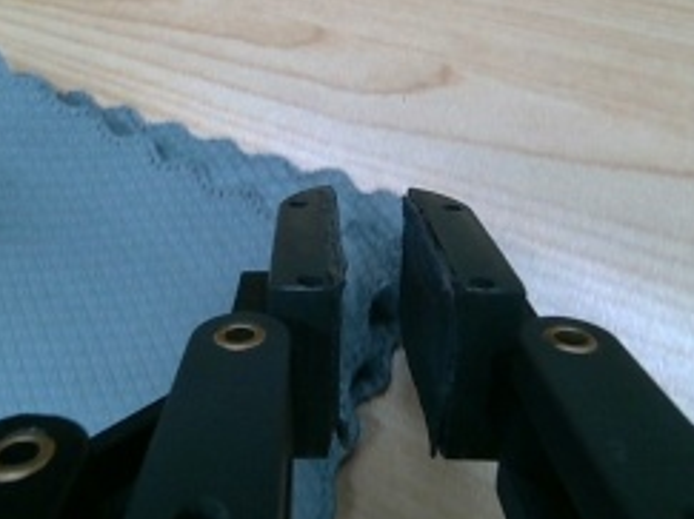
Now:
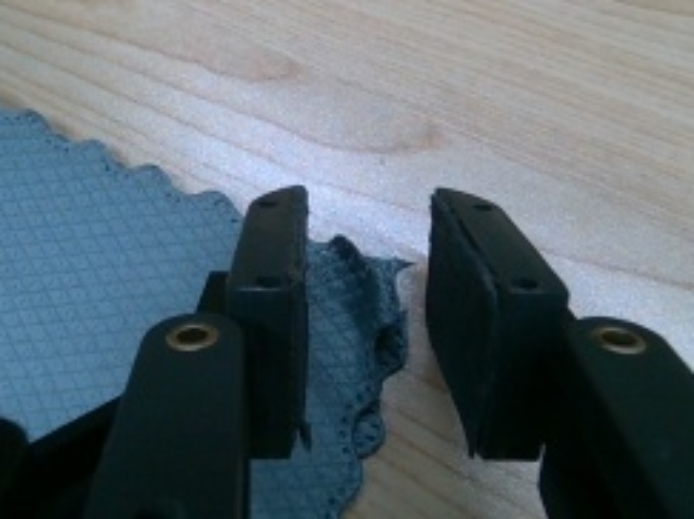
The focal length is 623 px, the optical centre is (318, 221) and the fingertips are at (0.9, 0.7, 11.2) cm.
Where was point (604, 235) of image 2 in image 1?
[606, 140]
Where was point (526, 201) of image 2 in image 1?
[533, 119]
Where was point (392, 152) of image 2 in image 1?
[412, 91]
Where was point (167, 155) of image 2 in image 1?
[217, 113]
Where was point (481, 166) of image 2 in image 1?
[490, 95]
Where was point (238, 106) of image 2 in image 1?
[276, 68]
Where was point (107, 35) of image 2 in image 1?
[160, 24]
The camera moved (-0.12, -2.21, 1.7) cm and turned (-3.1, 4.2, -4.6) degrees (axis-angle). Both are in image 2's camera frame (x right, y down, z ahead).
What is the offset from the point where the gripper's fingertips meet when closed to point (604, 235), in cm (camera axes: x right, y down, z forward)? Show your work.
In image 1: (606, 140)
Lens distortion: small
Without the rotation = (606, 140) rotated by (3.1, -4.2, 4.6) degrees = (561, 130)
Shift in y = 130 - 235 = -105 px
Pixels from centre = 130 - 221 = -91 px
Depth = (focal length · move down - pixels from centre · move ahead) / shift = (623 · (-2.21) - (-91) · 1.7) / (-105) = (-1376.83 - (-154.7)) / (-105) = -1222.13 / (-105) = 11.6 cm
Right of the camera = (x - centre x) · depth / focal length = (604 - 318) · 11.6 / 623 = 5.3 cm
Down from the camera = (y - centre y) · depth / focal length = (235 - 221) · 11.6 / 623 = 0.3 cm
Offset = (right, down, depth) - fingertips = (5.3, 0.3, 11.6) - (0.9, 0.7, 11.2) = (4.4, -0.4, 0.4) cm
Between the fingers? maybe
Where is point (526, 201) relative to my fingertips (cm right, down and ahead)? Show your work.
In image 1: (533, 119)
Lens distortion: small
Without the rotation = (533, 119) rotated by (3.1, -4.2, 4.6) degrees = (494, 102)
Shift in y = 102 - 201 = -99 px
Pixels from centre = 102 - 221 = -119 px
Depth = (focal length · move down - pixels from centre · move ahead) / shift = (623 · (-2.21) - (-119) · 1.7) / (-99) = (-1376.83 - (-202.3)) / (-99) = -1174.53 / (-99) = 11.9 cm
Right of the camera = (x - centre x) · depth / focal length = (526 - 318) · 11.9 / 623 = 4.0 cm
Down from the camera = (y - centre y) · depth / focal length = (201 - 221) · 11.9 / 623 = -0.4 cm
Offset = (right, down, depth) - fingertips = (4.0, -0.4, 11.9) - (0.9, 0.7, 11.2) = (3.1, -1.1, 0.7) cm
Between the fingers? maybe
